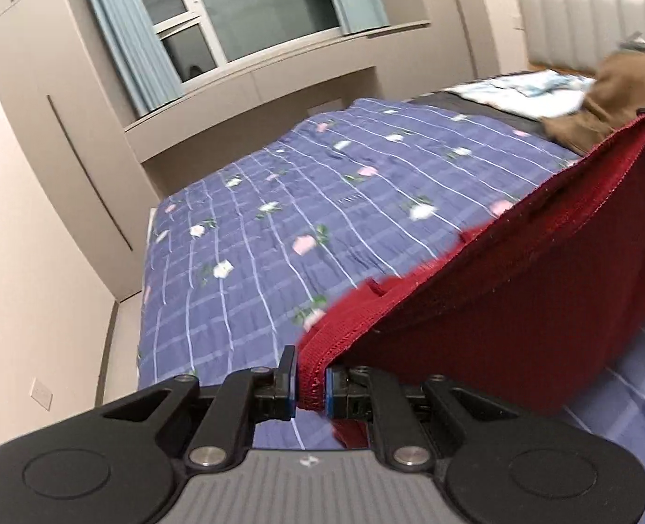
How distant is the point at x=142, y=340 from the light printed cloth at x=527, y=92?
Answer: It comes to 145.1 cm.
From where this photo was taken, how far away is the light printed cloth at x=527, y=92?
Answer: Maybe 104.5 cm.
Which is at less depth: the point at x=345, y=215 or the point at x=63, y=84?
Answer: The point at x=345, y=215 is closer.
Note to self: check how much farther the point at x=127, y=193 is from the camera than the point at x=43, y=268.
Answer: Around 37.6 cm deeper.
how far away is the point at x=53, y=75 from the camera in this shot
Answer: About 112.7 cm from the camera.
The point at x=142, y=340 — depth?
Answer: I'd estimate 56.8 cm.
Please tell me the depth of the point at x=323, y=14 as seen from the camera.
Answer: Maybe 213.7 cm.
